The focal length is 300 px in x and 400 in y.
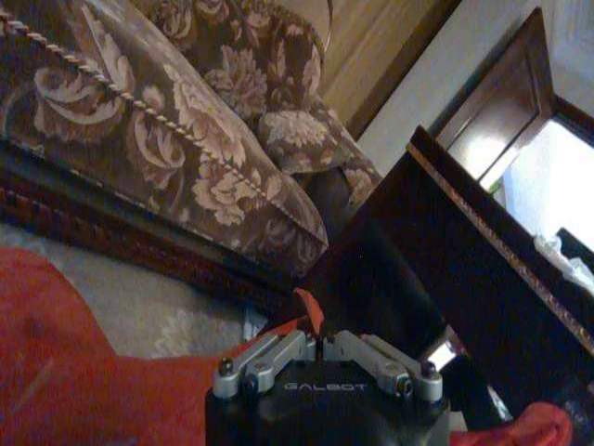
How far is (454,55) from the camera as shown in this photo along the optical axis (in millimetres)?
2512

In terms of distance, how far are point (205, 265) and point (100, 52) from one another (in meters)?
0.587

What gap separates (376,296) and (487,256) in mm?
211

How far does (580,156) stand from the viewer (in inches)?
90.98

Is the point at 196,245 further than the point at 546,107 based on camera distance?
No

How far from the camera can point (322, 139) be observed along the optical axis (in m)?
1.366

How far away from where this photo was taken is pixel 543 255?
19.19 inches

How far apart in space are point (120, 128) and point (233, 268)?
0.564m

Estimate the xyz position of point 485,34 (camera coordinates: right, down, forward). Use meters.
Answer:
(1.471, -1.141, 2.408)

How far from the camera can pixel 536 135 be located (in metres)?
2.529

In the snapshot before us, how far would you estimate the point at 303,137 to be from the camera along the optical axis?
4.327ft

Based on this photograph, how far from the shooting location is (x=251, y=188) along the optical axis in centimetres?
88.7

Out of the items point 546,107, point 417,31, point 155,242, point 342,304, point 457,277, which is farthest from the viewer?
point 417,31

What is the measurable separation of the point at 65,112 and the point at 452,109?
8.403 ft

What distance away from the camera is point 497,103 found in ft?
7.896

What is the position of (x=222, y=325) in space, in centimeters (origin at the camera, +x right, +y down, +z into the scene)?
(-30.3, 28.6, 114.3)

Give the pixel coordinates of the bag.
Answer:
(310,311)

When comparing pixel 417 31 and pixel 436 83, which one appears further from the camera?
pixel 417 31
